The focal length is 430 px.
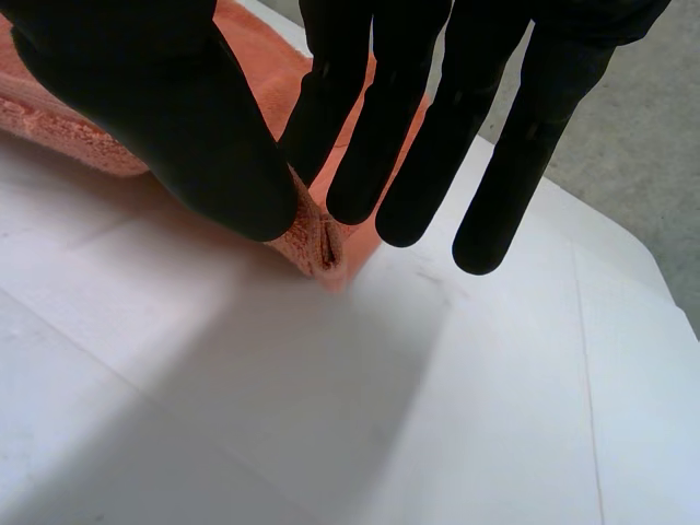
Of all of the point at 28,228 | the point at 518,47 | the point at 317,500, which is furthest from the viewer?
the point at 518,47

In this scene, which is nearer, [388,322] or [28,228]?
[28,228]

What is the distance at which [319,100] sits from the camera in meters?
0.13

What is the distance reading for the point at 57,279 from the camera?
154 mm

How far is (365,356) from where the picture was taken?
0.19 metres

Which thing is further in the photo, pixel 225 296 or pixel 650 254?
pixel 650 254

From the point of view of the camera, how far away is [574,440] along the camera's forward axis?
8.25 inches

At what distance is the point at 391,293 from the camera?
0.23m

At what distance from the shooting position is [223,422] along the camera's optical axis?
142 millimetres

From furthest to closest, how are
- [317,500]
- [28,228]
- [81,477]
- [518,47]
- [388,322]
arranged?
1. [518,47]
2. [388,322]
3. [28,228]
4. [317,500]
5. [81,477]

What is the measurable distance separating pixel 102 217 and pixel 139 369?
77mm

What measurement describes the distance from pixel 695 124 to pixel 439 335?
47.6 cm

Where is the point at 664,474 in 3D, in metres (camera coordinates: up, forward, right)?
(-0.111, 0.220, 0.164)

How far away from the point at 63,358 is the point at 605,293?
37.9cm

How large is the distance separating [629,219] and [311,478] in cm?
57.9

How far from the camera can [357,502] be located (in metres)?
0.14

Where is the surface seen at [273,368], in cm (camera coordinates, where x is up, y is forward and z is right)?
(-4.2, 16.7, -2.8)

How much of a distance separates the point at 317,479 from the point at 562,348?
0.19m

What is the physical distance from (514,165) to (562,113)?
0.058 ft

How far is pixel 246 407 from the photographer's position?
0.492ft

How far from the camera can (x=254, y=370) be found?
162 mm

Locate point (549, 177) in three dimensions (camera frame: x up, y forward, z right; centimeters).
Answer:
(10.8, 57.3, 27.2)

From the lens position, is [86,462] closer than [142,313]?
Yes
